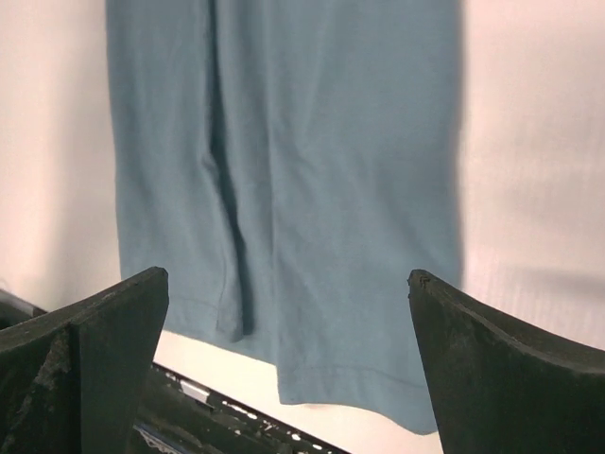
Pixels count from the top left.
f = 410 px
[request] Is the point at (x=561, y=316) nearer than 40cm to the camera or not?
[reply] Yep
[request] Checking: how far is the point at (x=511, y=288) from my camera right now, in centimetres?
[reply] 20.7cm
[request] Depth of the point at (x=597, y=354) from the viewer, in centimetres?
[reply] 7.5cm
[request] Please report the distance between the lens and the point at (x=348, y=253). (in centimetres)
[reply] 24.9cm
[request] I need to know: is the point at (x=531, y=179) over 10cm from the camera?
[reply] Yep
